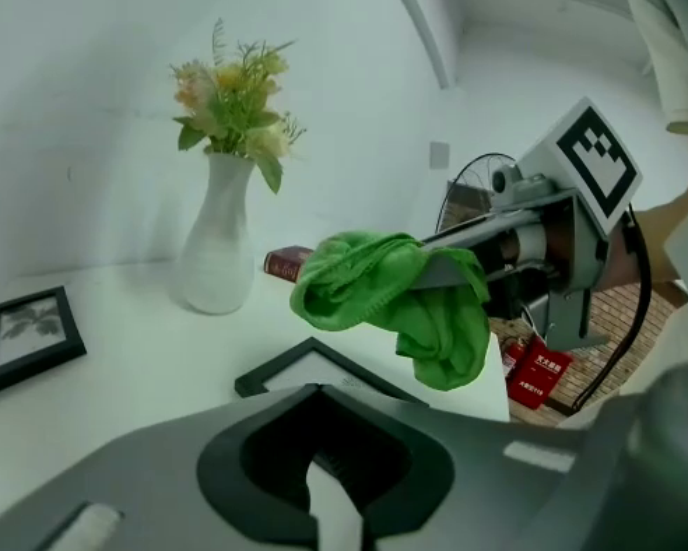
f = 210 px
1. What depth would a depth sensor at the camera report for the green cloth at (389, 291)?
~0.131 metres
2. how far away is pixel (346, 167) from the camera in this shot
~0.736 metres
3. What's the camera depth reading for pixel (231, 327)?
~0.229 metres
